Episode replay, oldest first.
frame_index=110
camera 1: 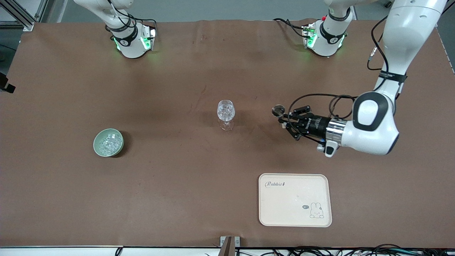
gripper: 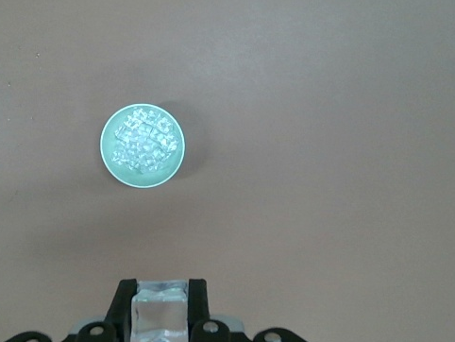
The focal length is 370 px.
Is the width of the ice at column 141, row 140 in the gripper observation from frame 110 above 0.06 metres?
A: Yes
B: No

A

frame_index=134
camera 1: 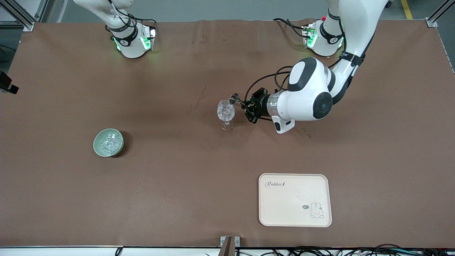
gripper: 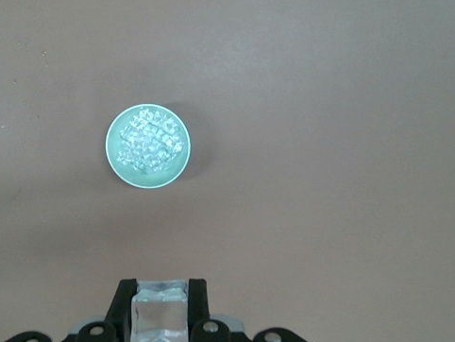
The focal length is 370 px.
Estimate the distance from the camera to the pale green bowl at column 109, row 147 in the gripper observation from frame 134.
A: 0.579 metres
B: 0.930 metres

A

